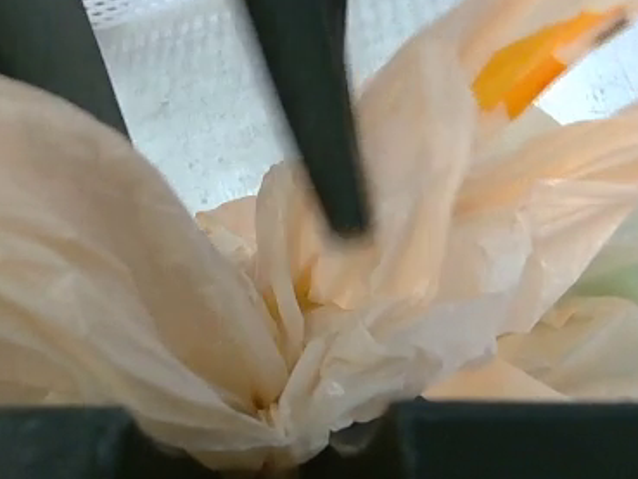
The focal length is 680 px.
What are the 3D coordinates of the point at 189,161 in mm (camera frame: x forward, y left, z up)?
(399, 77, 46)

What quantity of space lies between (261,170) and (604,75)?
0.601 feet

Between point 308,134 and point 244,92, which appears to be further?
point 244,92

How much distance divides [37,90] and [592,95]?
12.31 inches

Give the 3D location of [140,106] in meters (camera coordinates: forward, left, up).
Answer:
(0.417, 0.112, 0.083)

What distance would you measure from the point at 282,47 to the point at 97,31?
406 millimetres

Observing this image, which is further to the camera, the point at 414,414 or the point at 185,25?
the point at 185,25

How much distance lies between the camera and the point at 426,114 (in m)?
0.10

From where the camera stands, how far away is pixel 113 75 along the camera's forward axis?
1.402ft

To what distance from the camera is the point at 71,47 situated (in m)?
0.10

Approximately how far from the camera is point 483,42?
4.15 inches

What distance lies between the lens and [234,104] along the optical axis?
0.40m

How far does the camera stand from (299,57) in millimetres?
76

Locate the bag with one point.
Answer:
[381, 306]

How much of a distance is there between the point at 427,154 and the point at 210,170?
0.31 m

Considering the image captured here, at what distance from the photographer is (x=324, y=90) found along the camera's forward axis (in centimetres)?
7.9

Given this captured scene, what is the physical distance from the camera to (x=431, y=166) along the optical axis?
100mm

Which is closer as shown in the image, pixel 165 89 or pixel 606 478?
pixel 606 478
